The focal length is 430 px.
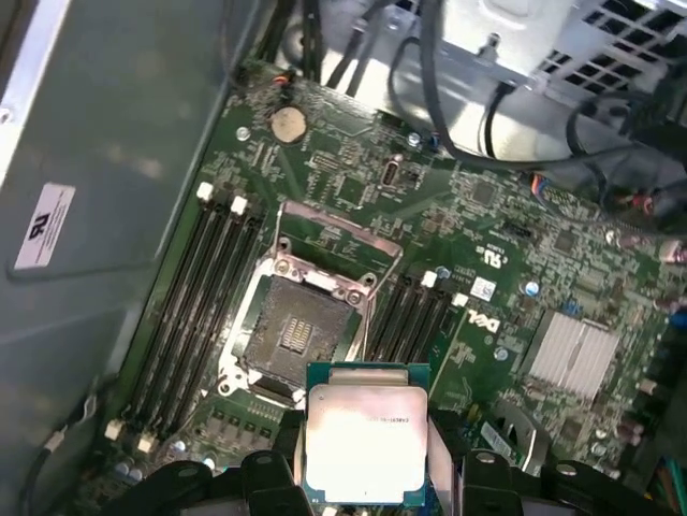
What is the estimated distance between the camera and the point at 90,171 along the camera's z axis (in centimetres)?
15.6

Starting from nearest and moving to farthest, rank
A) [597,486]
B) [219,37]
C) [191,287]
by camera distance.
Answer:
1. [597,486]
2. [219,37]
3. [191,287]

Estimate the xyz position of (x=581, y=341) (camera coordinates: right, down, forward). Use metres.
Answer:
(0.143, 0.046, 0.253)

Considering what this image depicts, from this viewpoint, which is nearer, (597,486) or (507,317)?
(597,486)

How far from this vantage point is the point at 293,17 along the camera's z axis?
0.265 m

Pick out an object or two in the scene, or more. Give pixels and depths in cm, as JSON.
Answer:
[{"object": "cpu", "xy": [365, 441], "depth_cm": 14.9}, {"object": "finned heatsink", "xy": [574, 356], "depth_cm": 25.2}, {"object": "socket", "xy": [295, 328], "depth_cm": 25.6}, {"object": "coin battery", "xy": [287, 123], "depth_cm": 24.7}]

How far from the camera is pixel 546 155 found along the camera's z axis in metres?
0.271

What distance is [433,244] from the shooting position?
259mm

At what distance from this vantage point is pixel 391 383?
15.4 centimetres

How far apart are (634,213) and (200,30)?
262mm

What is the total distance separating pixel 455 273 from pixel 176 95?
181mm

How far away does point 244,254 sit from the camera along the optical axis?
9.92 inches

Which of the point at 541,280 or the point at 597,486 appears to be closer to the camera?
the point at 597,486

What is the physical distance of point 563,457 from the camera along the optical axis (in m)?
0.269

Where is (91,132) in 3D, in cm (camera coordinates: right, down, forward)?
(-8.7, -4.6, 14.7)

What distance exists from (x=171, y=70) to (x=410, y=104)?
146 millimetres

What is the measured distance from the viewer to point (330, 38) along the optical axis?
0.268 metres

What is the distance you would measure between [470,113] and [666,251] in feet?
0.484
